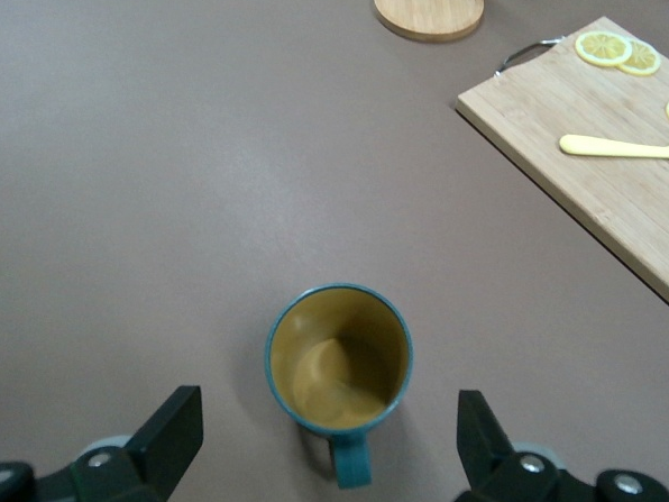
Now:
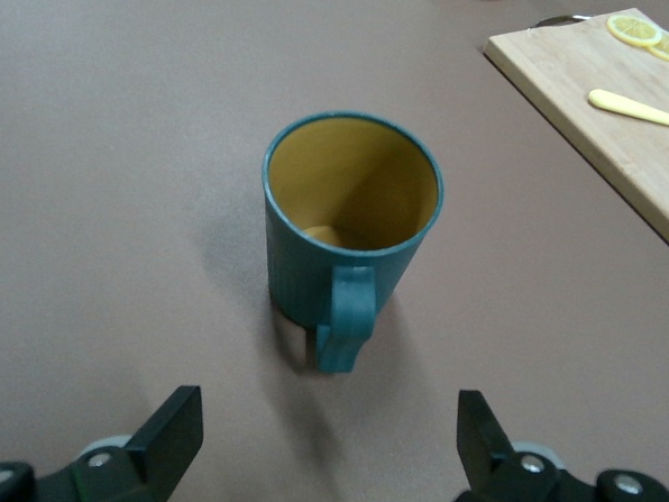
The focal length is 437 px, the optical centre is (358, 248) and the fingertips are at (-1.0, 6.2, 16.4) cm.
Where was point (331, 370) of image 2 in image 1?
[350, 484]
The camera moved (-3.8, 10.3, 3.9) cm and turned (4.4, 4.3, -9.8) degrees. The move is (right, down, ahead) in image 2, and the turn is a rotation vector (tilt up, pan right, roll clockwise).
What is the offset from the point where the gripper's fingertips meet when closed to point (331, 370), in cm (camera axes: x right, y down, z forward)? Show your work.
Match in image 1: (350, 484)
Lens distortion: small
Without the rotation = (350, 484) rotated by (-4.4, -4.3, 9.8) degrees = (271, 523)
Shift in y = 523 - 370 = 153 px
Pixels from centre = 523 - 248 = 275 px
Depth = (focal length · move down - pixels from centre · move ahead) / shift = (437 · 10.3 - 275 · 3.9) / 153 = (4501.1 - 1072.5) / 153 = 3428.6 / 153 = 22.4 cm
Right of the camera = (x - centre x) · depth / focal length = (331 - 358) · 22.4 / 437 = -1.4 cm
Down from the camera = (y - centre y) · depth / focal length = (370 - 248) · 22.4 / 437 = 6.3 cm
From the fingertips = (right, down, depth) - fingertips = (-1.4, 6.3, 22.4) - (-1.0, 6.2, 16.4) = (-0.4, 0.1, 6.0) cm
Between the fingers? no
